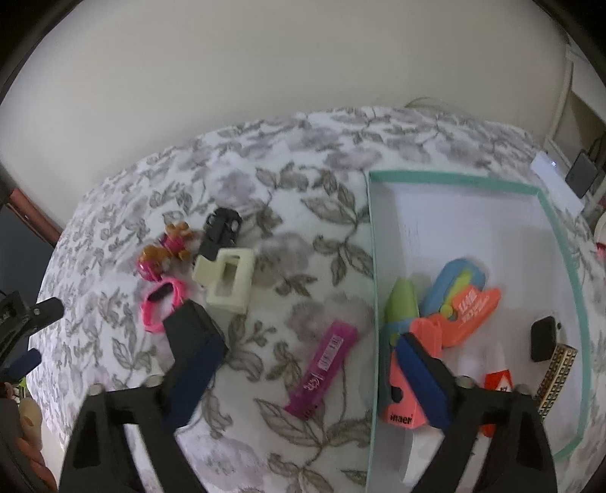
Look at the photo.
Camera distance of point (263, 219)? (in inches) 9.5 inches
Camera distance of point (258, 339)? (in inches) 7.3 inches
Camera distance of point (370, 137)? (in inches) 10.9 inches
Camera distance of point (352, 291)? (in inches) 7.4 inches
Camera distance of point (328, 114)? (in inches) 12.8 inches
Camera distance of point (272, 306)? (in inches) 7.7 inches
